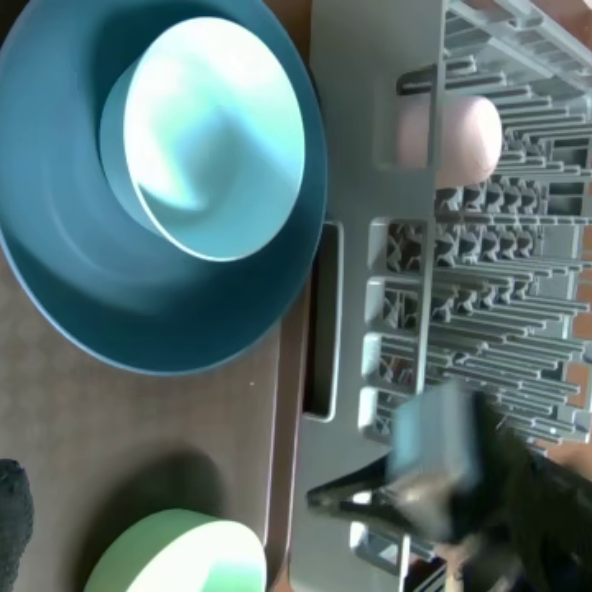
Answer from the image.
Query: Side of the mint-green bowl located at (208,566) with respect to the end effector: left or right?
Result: left
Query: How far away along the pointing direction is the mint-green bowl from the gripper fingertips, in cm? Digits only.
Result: 16.6
